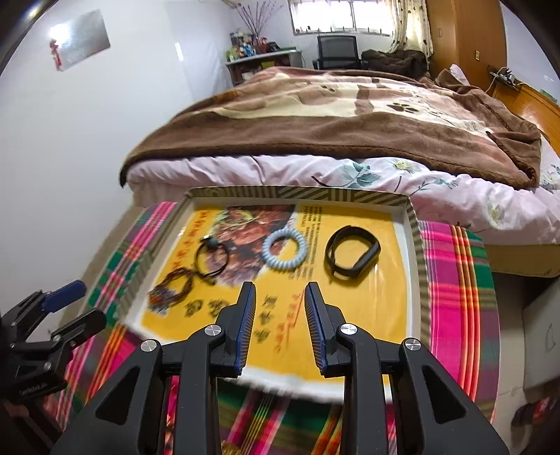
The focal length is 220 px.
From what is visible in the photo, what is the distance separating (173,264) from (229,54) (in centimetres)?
249.9

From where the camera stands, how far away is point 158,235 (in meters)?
0.27

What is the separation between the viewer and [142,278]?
24.0cm

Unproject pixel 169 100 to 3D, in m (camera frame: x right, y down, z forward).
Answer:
(-0.862, -1.066, 1.299)

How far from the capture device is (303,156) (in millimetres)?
471

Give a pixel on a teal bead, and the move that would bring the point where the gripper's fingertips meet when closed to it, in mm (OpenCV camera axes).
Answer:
(213, 243), offset (-84, -26, 138)

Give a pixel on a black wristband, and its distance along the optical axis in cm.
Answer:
[351, 255], 23.3 cm

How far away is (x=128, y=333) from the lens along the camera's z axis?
0.694ft

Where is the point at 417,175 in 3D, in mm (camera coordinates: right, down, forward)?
(291, -126, 372)

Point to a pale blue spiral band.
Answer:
[283, 250]

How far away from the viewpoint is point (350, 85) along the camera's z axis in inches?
34.73

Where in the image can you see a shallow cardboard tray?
(300, 193)

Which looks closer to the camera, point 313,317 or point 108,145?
point 313,317

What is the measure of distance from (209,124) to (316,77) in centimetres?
87.1

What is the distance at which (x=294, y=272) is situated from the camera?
0.759 feet

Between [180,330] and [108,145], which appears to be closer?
[180,330]

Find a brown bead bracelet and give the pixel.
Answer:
(174, 284)

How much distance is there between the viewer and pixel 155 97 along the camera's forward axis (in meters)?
1.17

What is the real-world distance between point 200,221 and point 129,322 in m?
0.18

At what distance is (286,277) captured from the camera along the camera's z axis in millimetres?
229

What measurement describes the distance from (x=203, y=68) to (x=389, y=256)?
2.21 m

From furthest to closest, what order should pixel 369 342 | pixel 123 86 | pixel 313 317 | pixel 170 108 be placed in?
pixel 170 108, pixel 123 86, pixel 313 317, pixel 369 342
